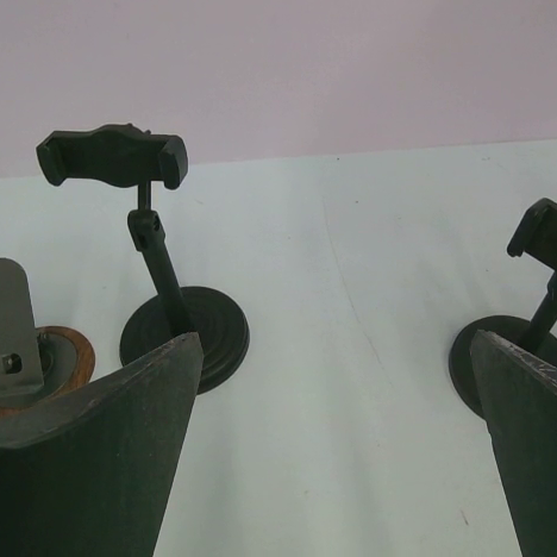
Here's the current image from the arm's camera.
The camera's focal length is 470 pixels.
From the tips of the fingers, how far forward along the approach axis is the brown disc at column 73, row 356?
0.120 meters

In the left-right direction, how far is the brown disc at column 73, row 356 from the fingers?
0.232 meters to the left

